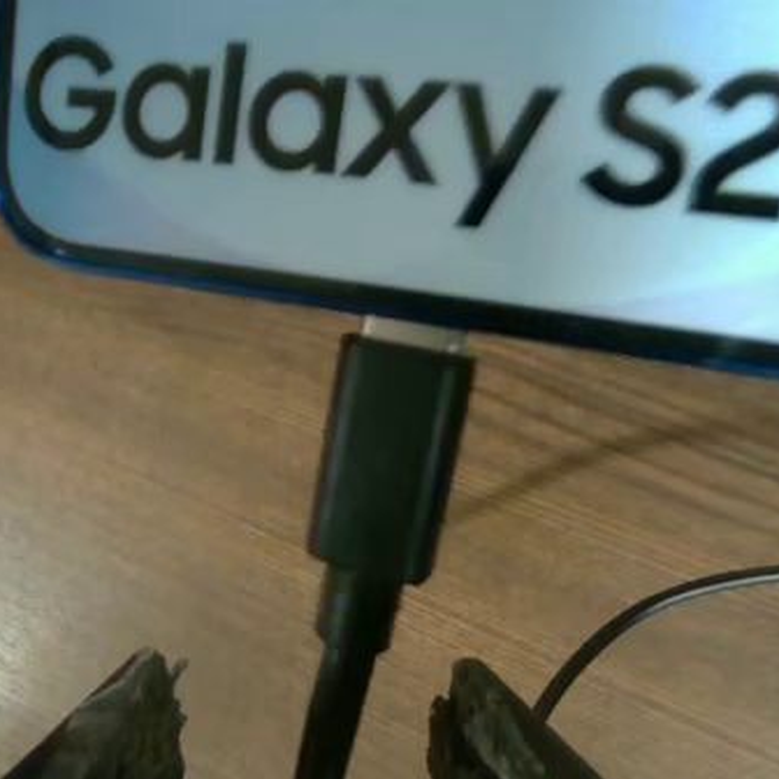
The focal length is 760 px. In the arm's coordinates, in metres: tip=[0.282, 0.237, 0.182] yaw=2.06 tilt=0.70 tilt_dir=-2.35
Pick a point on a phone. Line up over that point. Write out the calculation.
Phone: at (724, 184)
Spot straight below the gripper: (443, 629)
Error right in the image ≈ 0.039 m
Error up in the image ≈ 0.038 m
Image right, in the arm's axes = (cos(yaw), sin(yaw)) = (cos(2.06), sin(2.06)) = (-0.470, 0.883)
Image up, in the arm's axes = (-sin(yaw), cos(yaw)) = (-0.883, -0.470)
Move = error right * image right + error up * image up = 0.039 * (-0.470, 0.883) + 0.038 * (-0.883, -0.470) = (-0.052, 0.017) m
Target = tip + move = (0.282, 0.237) + (-0.052, 0.017) = (0.230, 0.254) m
Length of the move = sqrt((-0.052)^2 + 0.017^2) = 0.055 m
Lined up before the move (within 0.02 m)? 0.055 >= 0.02, so no
